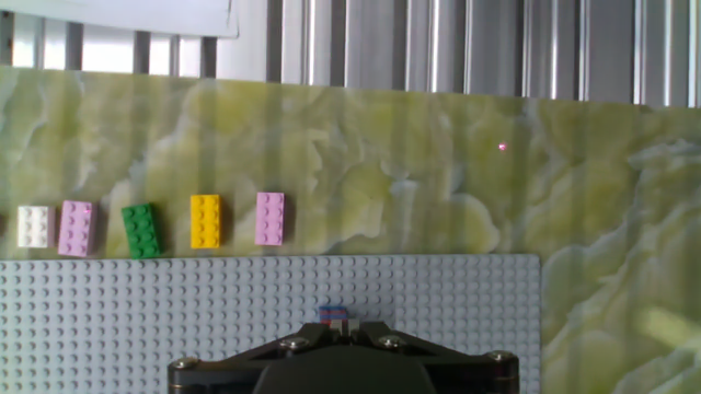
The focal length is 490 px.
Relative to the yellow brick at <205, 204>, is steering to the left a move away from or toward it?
toward
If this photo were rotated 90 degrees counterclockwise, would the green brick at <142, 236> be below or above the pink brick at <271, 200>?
below
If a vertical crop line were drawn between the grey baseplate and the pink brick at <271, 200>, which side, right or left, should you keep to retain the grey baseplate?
left
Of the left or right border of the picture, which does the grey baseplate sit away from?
right
